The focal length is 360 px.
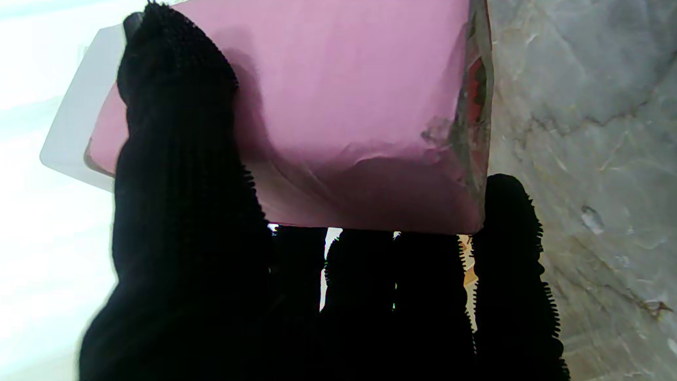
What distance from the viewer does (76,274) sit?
1.254ft

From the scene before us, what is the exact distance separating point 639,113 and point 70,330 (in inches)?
18.27

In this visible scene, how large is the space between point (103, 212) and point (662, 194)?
0.47 metres

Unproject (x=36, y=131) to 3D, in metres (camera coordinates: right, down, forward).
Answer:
(-0.374, -0.072, 0.460)

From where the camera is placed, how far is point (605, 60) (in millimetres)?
96

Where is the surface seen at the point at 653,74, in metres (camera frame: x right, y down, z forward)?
(0.076, -0.028, 0.082)

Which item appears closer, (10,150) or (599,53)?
(599,53)

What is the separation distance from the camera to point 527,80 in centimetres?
14.2

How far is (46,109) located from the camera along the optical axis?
1.559ft

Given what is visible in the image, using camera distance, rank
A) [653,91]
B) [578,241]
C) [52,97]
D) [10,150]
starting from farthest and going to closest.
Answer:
[52,97] → [10,150] → [578,241] → [653,91]

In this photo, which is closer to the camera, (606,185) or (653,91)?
(653,91)

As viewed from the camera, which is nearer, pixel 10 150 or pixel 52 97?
pixel 10 150

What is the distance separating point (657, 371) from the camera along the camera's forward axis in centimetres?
13.1

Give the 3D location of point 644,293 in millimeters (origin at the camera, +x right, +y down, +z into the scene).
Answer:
(109, 37, 120)

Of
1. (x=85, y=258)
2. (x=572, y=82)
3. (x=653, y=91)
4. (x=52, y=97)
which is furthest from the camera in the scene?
(x=52, y=97)

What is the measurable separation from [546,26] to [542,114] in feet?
0.12

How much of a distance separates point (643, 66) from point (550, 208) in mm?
98

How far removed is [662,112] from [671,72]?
11 mm

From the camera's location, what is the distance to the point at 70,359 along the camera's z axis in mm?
348

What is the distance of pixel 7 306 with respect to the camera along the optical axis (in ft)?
1.21

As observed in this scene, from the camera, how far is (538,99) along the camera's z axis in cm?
14.0

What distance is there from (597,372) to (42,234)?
1.703 feet

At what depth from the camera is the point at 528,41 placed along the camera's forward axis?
0.13m
